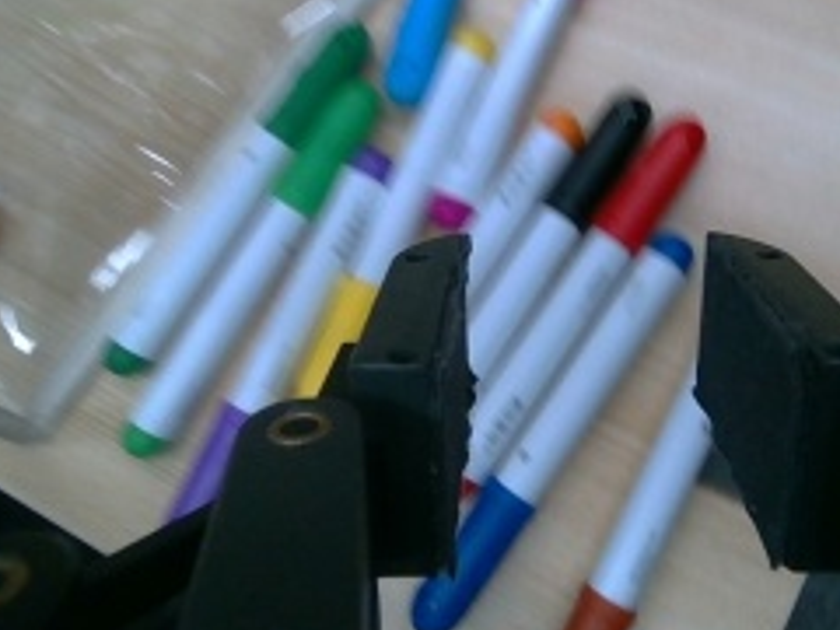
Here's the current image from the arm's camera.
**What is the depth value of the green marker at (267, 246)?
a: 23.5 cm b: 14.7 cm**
a

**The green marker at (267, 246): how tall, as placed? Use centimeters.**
1.5 cm

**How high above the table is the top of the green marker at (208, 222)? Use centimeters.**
1.5 cm

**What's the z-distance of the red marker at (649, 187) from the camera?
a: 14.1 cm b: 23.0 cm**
b

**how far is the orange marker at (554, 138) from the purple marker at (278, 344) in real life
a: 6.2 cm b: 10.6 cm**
b

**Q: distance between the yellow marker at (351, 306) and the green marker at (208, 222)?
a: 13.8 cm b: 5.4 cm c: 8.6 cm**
b

